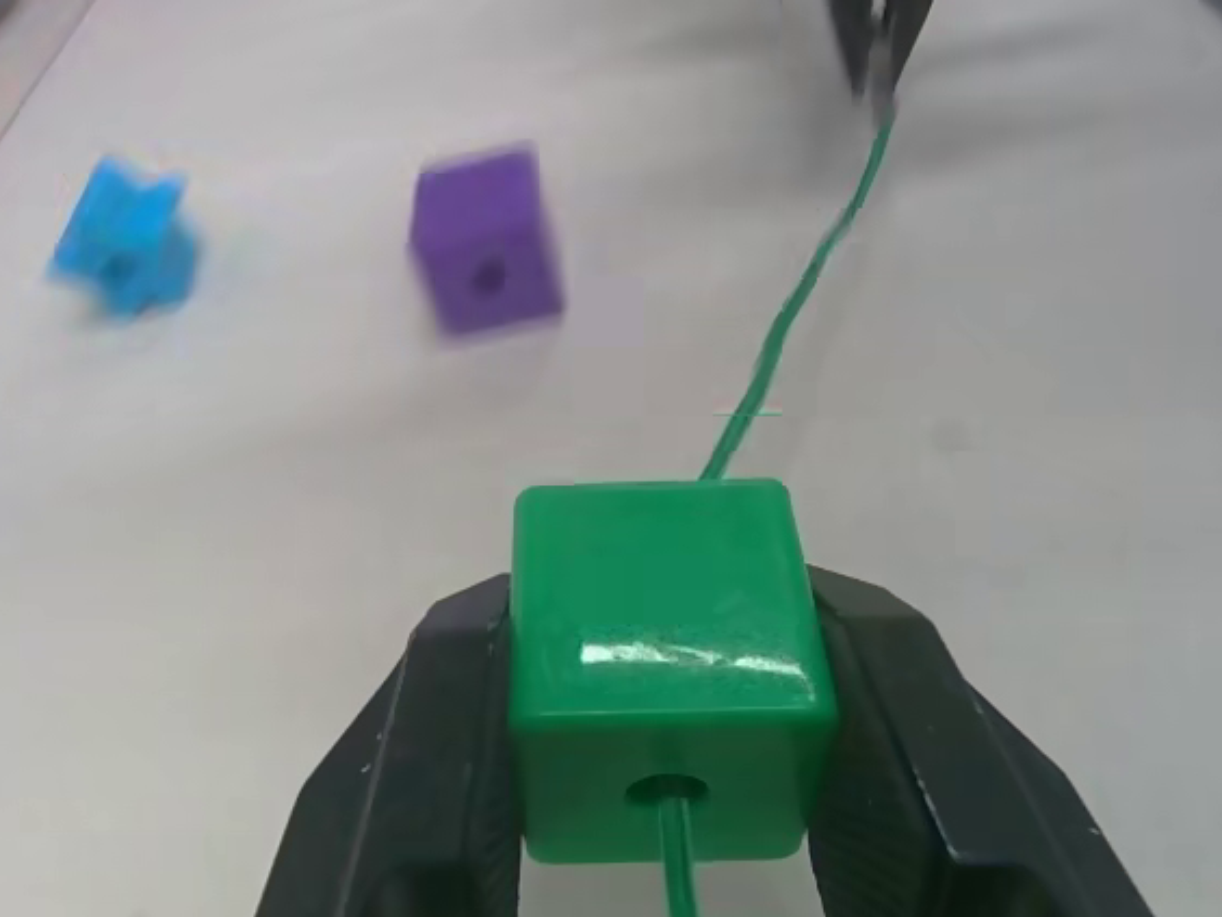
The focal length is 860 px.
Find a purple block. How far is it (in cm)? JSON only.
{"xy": [479, 233], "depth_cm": 18.0}
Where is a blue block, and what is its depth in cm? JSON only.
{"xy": [128, 248], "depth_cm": 22.2}
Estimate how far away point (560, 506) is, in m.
0.086
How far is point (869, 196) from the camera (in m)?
0.202
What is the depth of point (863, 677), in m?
0.070
